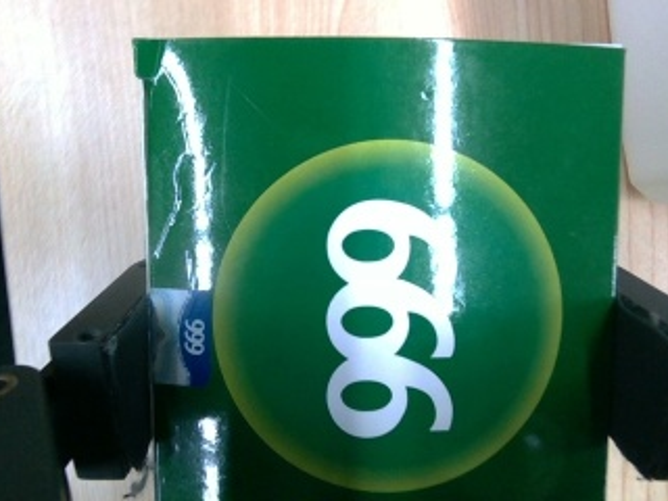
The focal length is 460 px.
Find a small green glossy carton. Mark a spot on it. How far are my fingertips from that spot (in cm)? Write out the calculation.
Where the fingertips would meet: at (367, 276), depth ≈ 11.2 cm
Small green glossy carton: at (383, 172), depth ≈ 7.3 cm
Forward = object depth - fingertip depth = 7.3 - 11.2 = -3.9 cm
Right of the fingertips ≈ -0.1 cm
Down from the fingertips ≈ -1.9 cm
Straight-line distance = √(forward² + right² + down²) = √((-3.9)² + (-0.1)² + (-1.9)²) = 4.3 cm
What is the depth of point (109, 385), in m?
0.065
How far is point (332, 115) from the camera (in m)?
0.072
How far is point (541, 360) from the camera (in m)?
0.077
